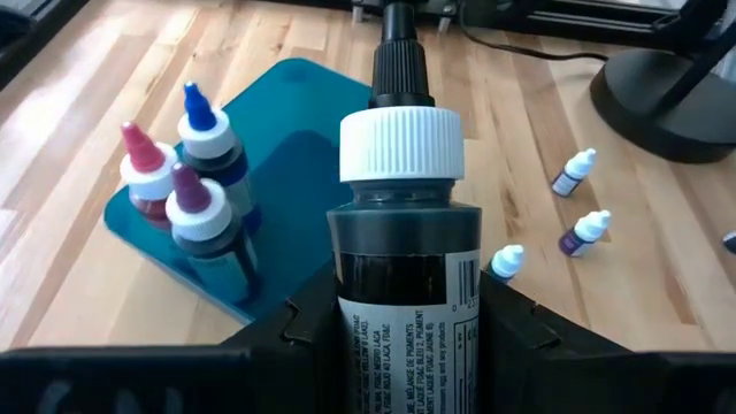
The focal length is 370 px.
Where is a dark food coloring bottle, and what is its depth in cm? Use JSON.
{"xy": [403, 259], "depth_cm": 6.8}
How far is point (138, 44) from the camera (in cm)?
38.8
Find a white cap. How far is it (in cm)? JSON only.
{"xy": [401, 143], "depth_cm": 7.1}
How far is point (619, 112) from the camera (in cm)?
37.2
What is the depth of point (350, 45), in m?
0.421
